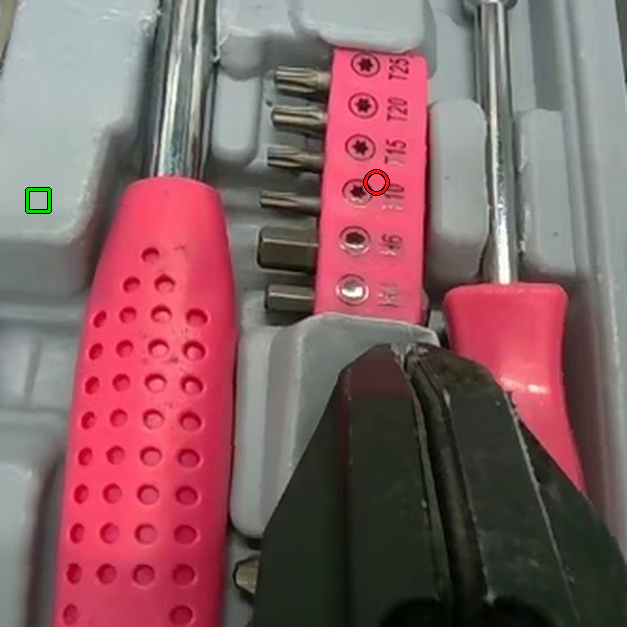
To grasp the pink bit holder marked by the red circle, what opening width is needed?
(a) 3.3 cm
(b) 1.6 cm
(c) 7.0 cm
(b)
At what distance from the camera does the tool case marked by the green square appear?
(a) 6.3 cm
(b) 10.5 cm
(b)
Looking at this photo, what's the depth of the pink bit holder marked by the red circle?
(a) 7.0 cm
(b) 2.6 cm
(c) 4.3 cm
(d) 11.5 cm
(d)
